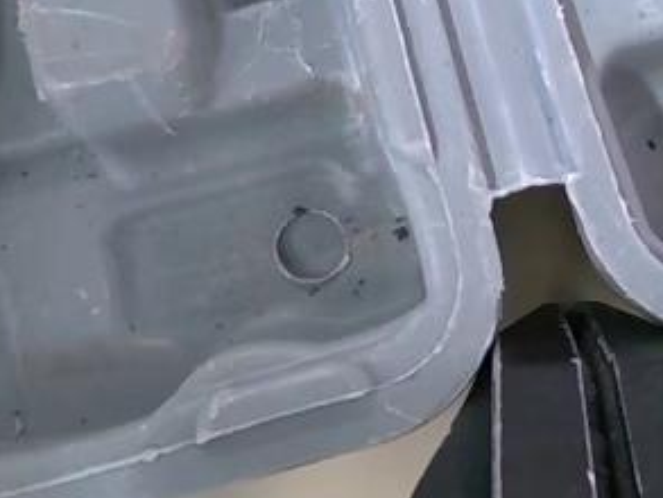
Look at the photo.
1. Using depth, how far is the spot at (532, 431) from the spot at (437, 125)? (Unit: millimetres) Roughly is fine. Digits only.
30
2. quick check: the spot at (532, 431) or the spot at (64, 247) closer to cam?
spot at (532, 431)
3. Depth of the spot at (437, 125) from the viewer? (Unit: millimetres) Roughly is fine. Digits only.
84
